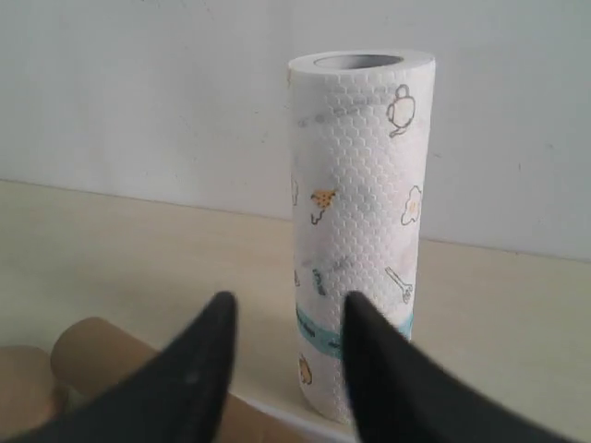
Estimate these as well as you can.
If the printed paper towel roll near (360,125) and the brown cardboard tube near (107,350) exchange spots in this image, where does the brown cardboard tube near (107,350) sit relative to the printed paper towel roll near (360,125), left or right? Answer: right
If something is placed just left of the brown cardboard tube near (107,350) in the picture, is it on the side of the brown cardboard tube near (107,350) that faces the printed paper towel roll near (360,125)? Answer: no
